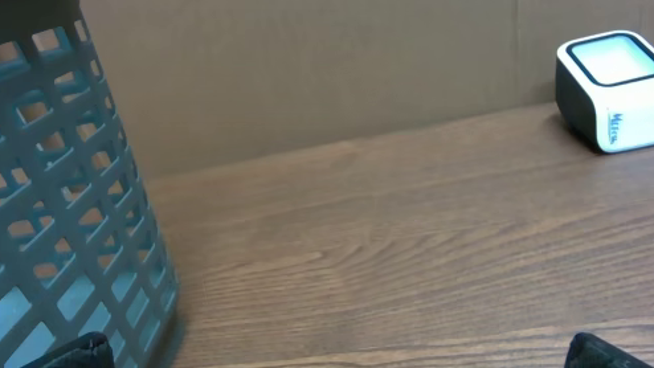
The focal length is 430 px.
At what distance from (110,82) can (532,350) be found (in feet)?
2.17

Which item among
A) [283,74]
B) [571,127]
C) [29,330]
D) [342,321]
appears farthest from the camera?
[283,74]

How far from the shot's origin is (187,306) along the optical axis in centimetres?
38.6

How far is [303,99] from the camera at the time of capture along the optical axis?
2.067 feet

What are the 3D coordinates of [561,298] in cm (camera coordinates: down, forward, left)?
(8.0, 29.1, -16.3)

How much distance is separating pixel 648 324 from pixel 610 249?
0.243 ft

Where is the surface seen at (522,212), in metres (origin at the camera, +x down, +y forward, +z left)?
(0.026, 0.386, -0.177)

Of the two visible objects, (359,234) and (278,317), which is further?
(359,234)

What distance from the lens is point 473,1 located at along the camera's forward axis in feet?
1.77

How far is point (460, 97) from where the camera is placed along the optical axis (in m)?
0.59

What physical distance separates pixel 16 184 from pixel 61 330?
7.5cm

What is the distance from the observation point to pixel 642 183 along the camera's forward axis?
0.38 m

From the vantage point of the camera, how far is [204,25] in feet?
1.97

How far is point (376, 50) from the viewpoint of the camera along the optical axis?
22.96 inches

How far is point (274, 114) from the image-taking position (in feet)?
2.12

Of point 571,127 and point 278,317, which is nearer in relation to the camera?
point 278,317

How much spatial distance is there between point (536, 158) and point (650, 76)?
4.94 inches

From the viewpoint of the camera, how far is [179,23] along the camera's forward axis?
1.974 ft

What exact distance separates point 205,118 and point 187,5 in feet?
0.52

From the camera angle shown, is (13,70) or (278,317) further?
(278,317)

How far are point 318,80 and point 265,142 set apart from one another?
130 millimetres

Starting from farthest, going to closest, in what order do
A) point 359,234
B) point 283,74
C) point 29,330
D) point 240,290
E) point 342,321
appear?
point 283,74
point 359,234
point 240,290
point 342,321
point 29,330

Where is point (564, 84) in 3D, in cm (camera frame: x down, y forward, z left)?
(-11.2, 48.4, -26.8)
